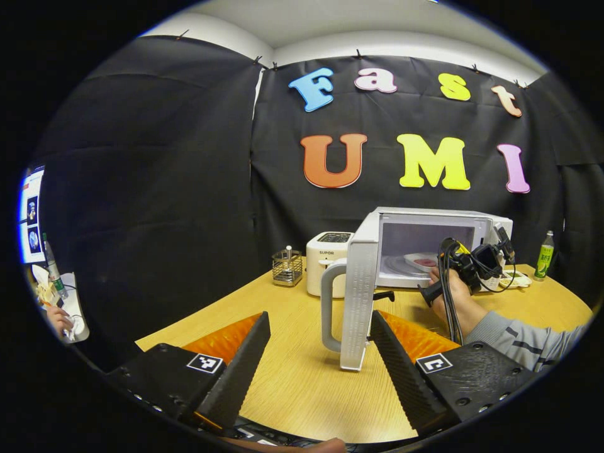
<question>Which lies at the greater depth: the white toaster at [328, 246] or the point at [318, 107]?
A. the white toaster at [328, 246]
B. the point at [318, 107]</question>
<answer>B. the point at [318, 107]</answer>
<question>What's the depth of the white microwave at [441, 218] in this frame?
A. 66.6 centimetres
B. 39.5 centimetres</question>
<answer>B. 39.5 centimetres</answer>
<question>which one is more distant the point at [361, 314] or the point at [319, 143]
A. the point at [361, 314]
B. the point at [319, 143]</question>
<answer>B. the point at [319, 143]</answer>
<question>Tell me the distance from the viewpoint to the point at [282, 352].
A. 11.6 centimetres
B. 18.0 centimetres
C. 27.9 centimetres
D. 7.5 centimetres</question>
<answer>C. 27.9 centimetres</answer>
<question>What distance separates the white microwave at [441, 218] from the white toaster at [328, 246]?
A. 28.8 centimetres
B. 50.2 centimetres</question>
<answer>A. 28.8 centimetres</answer>
